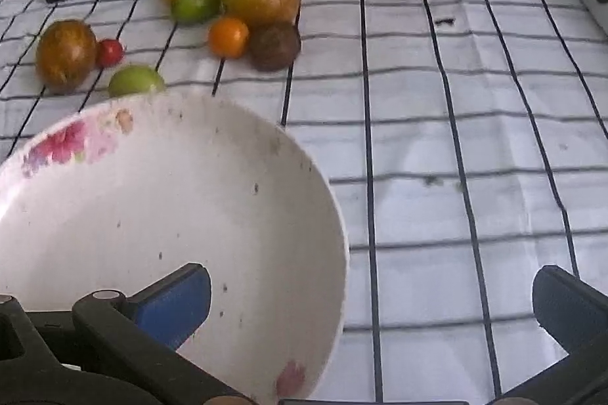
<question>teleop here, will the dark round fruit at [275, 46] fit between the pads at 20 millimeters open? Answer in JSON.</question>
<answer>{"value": false}</answer>
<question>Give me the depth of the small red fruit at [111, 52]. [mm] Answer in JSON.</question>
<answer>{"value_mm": 304}</answer>
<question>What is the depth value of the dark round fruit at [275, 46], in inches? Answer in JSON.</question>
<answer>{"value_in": 11.5}</answer>
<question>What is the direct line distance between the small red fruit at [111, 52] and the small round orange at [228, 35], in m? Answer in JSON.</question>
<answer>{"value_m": 0.089}</answer>
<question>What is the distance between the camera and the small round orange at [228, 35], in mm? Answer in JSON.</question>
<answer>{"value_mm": 300}</answer>
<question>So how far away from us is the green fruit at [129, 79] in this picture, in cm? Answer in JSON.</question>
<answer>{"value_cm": 26.5}</answer>
